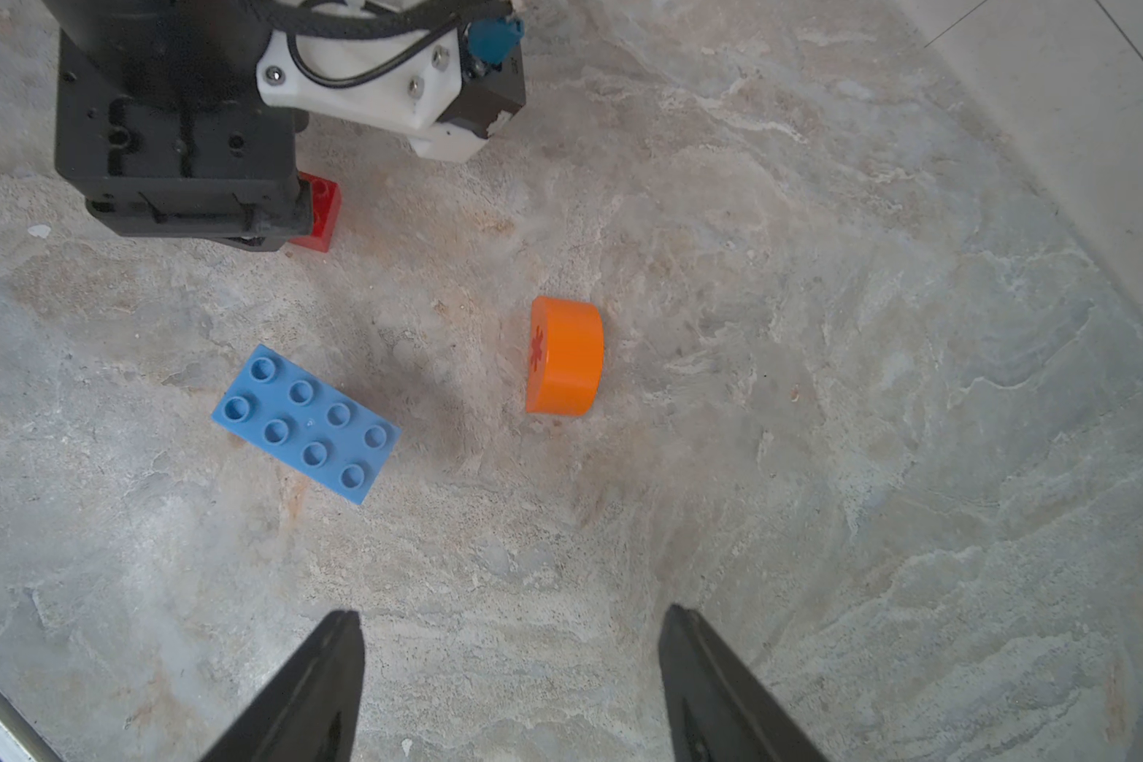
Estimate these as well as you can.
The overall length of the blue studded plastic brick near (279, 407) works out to 2.5in.
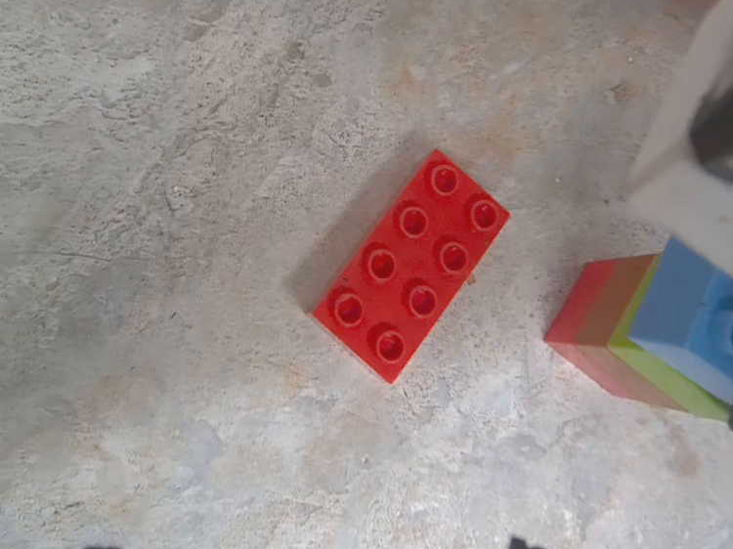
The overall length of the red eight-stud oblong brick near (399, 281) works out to 2.4in.
